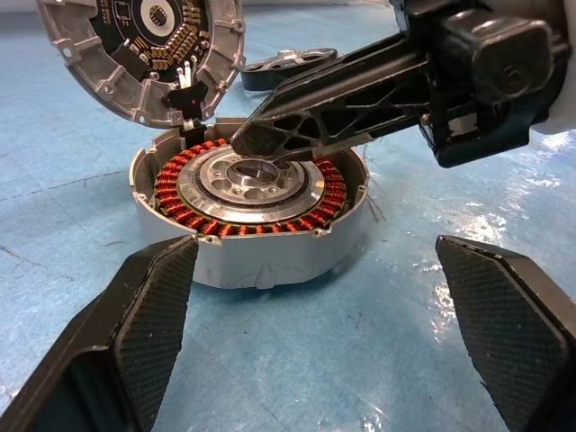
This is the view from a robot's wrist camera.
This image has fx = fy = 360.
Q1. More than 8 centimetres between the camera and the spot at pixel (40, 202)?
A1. yes

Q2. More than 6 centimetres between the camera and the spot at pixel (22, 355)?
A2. yes

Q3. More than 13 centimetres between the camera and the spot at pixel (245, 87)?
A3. yes

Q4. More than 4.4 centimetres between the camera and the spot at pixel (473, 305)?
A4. yes

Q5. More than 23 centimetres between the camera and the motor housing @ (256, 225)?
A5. no

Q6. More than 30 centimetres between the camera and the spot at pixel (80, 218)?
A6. no

